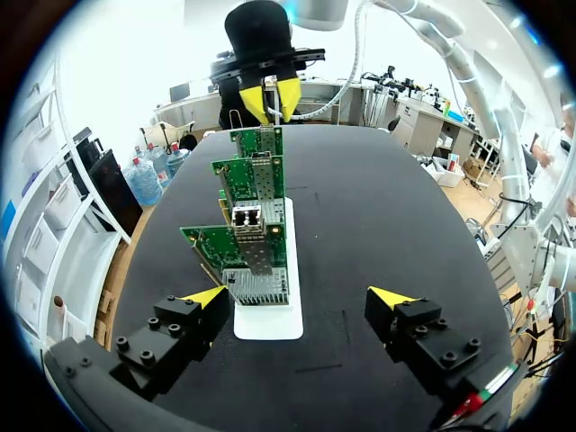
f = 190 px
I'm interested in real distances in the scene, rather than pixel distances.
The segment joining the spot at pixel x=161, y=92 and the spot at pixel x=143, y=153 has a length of 130.0 centimetres.
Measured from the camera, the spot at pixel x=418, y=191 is 37.4 centimetres away.
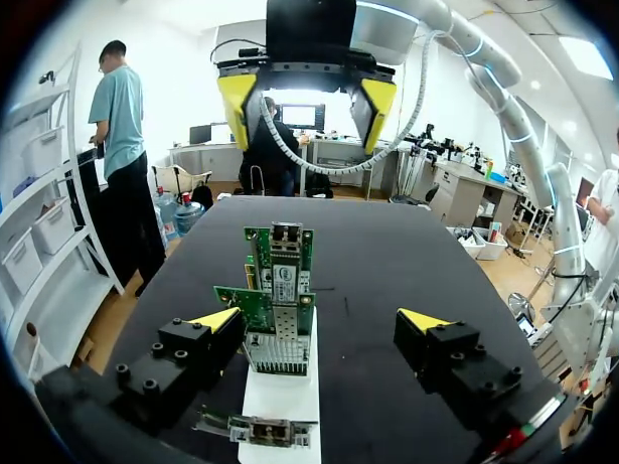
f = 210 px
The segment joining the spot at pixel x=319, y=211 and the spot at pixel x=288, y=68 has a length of 44.8 centimetres.
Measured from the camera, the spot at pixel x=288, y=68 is 12.6 centimetres away.
